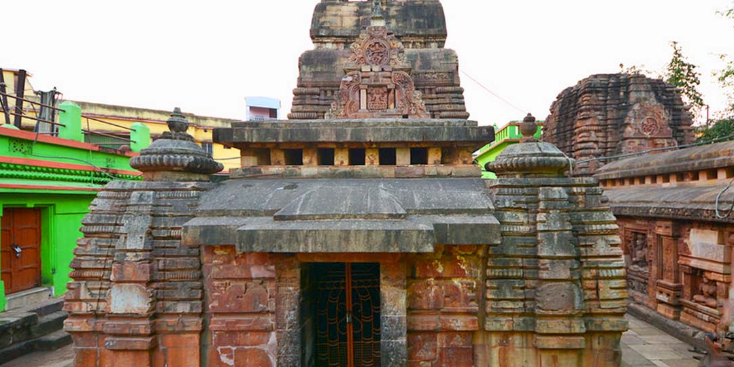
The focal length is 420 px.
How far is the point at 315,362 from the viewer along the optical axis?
6.84 metres

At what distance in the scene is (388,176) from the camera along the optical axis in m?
7.59

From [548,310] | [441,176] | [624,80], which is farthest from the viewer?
[624,80]

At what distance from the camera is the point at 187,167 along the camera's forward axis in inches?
262

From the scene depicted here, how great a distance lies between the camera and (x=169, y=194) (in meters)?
6.46

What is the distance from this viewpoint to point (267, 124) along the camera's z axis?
305 inches

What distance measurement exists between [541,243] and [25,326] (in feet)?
38.6

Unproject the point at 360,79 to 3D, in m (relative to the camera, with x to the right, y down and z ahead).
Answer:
(-0.13, -2.28, 9.28)

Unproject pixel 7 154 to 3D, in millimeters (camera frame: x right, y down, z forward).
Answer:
(-8784, -692, 10826)

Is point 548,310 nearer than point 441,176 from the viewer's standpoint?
Yes

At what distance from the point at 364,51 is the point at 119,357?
7595 mm

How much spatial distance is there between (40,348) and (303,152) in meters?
8.46

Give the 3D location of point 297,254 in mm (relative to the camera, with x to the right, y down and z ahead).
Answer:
(-947, 978, 5819)

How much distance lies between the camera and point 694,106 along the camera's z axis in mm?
20943

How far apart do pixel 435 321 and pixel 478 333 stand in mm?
646

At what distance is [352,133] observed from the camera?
24.7 ft

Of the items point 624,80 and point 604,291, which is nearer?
point 604,291

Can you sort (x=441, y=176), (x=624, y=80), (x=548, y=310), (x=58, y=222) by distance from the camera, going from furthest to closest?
(x=624, y=80) → (x=58, y=222) → (x=441, y=176) → (x=548, y=310)

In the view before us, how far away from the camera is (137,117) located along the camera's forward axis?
29646 mm

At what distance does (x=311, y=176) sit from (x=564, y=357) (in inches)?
194

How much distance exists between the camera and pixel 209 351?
6.19m

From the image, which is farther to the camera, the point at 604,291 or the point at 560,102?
the point at 560,102

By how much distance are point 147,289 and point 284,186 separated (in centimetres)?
242
